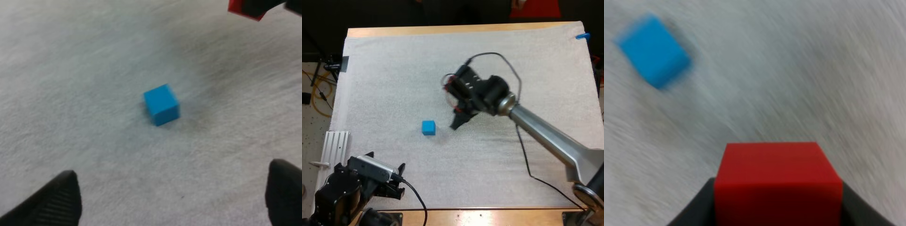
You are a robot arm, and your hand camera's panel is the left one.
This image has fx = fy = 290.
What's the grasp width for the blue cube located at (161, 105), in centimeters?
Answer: 3.8
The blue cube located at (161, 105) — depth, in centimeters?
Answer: 34.8
